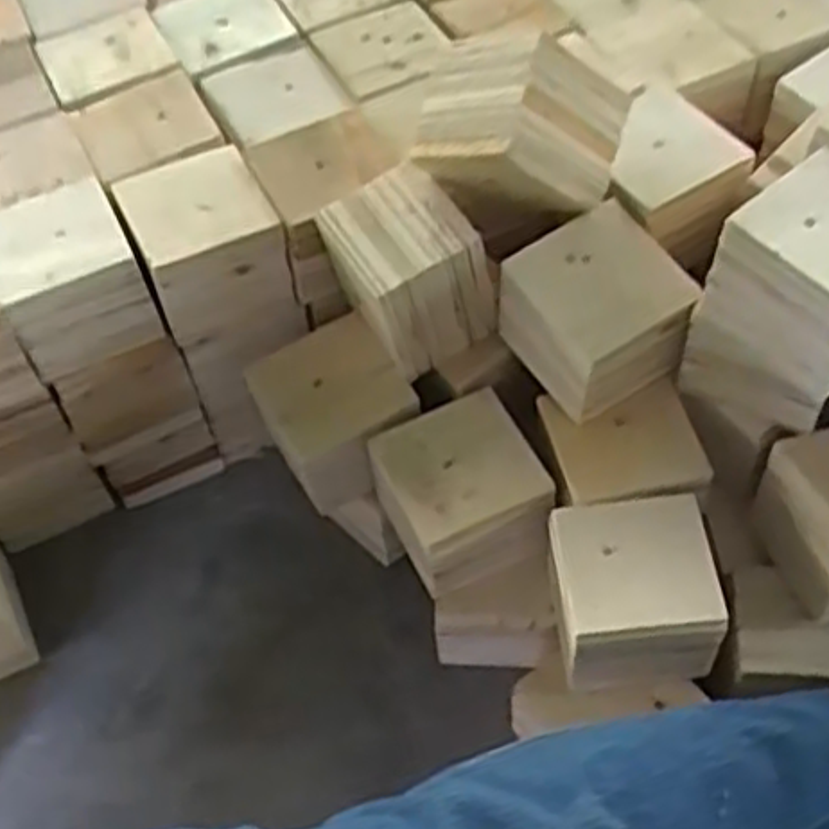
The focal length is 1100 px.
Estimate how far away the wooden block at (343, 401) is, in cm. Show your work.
Edges: (289, 344), (371, 491)
Real span ≈ 12.3 cm
Apparent span = √((371 - 289)² + (491 - 344)²) = 168 px
Distance = focal length × real span / apparent span = 1100 × 12.3 / 168 = 80.5 cm
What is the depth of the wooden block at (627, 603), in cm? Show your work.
Edges: (629, 500), (649, 681)
Real span ≈ 11.8 cm
Apparent span = √((649 - 629)² + (681 - 500)²) = 182 px
Distance = focal length × real span / apparent span = 1100 × 11.8 / 182 = 71.3 cm
